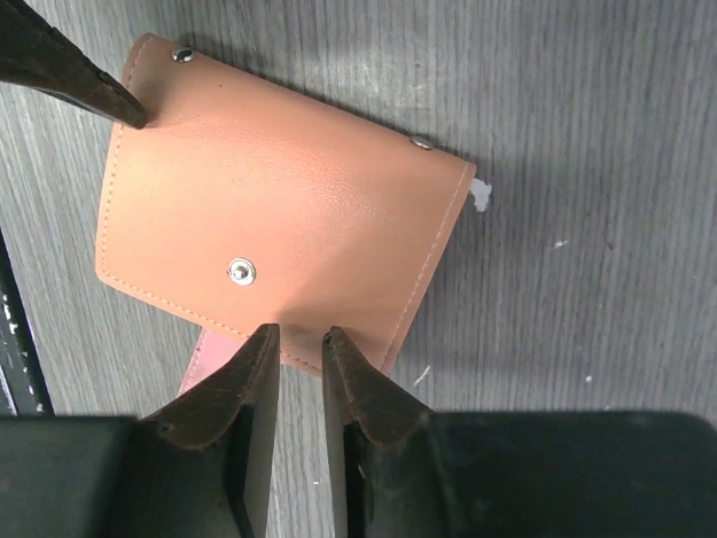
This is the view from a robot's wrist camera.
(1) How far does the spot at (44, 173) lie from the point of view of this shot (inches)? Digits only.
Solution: 7.1
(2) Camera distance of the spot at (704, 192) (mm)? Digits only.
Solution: 135
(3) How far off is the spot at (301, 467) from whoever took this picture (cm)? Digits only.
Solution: 20.0
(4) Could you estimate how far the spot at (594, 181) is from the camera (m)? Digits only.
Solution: 0.140
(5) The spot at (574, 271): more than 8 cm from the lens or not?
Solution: Yes
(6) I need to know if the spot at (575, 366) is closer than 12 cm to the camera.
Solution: No
